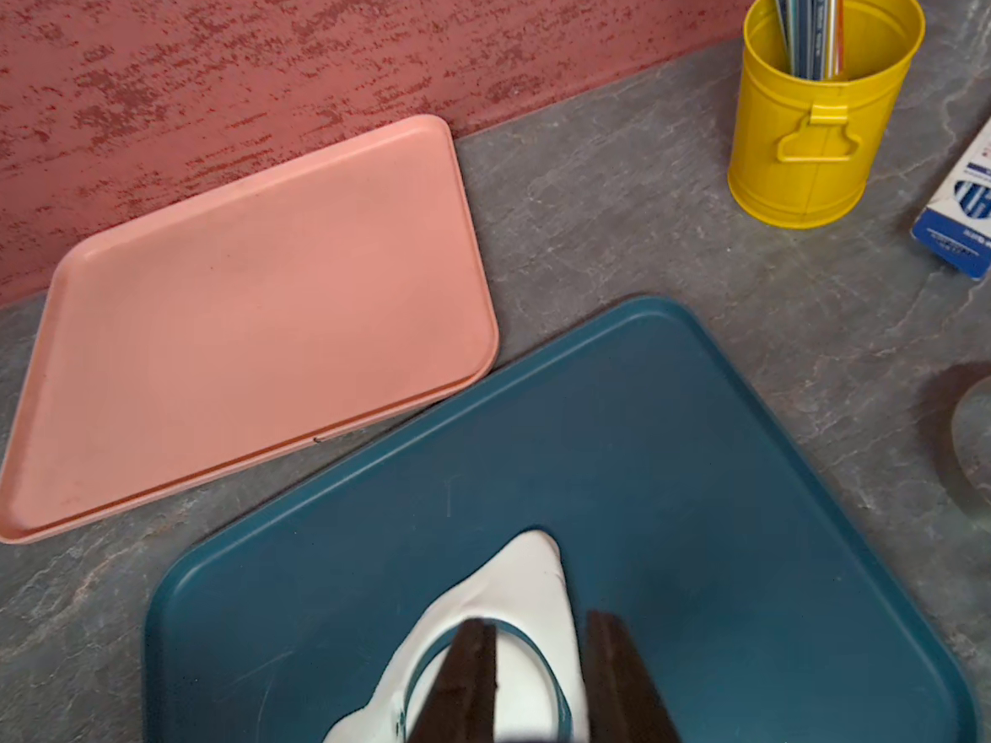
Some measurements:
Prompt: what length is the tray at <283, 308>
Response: Approximately 382 mm.

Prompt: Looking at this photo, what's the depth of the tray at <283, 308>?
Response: Approximately 450 mm.

